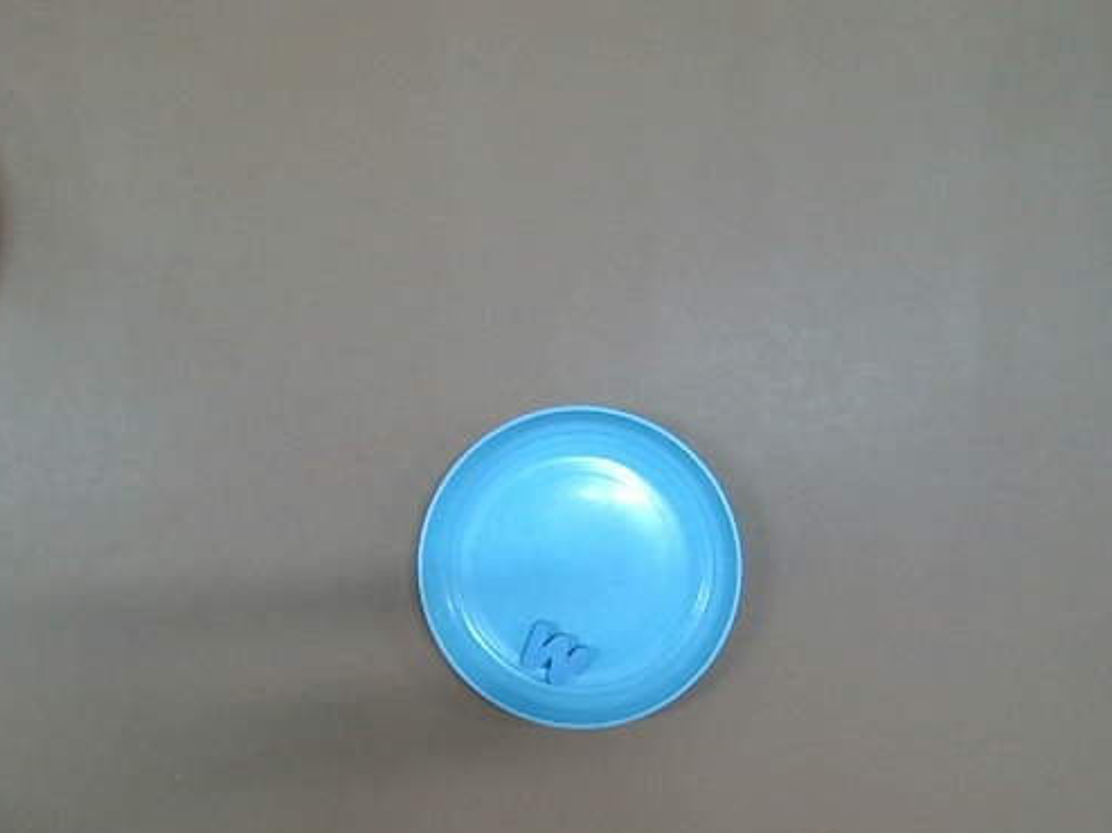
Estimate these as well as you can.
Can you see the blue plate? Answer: yes
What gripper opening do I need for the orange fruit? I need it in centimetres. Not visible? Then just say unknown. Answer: unknown
